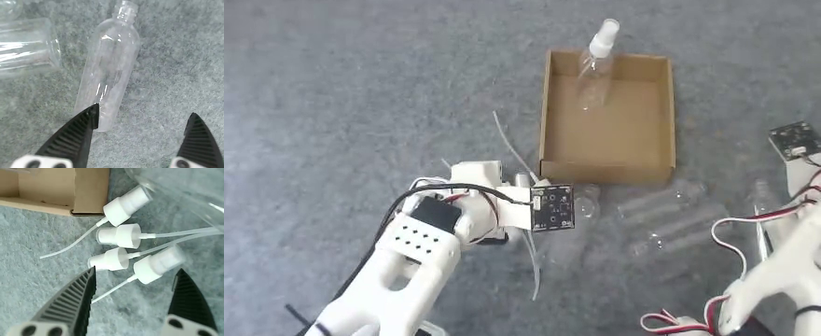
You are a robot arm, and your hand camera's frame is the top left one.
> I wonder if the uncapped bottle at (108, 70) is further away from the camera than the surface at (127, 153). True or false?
False.
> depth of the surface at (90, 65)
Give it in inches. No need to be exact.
~6 in.
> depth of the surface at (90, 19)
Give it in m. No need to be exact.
~0.15 m.
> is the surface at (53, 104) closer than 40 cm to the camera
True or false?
True.
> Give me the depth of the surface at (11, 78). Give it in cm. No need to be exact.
~15 cm.
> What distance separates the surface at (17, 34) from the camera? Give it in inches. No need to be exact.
~6 in.
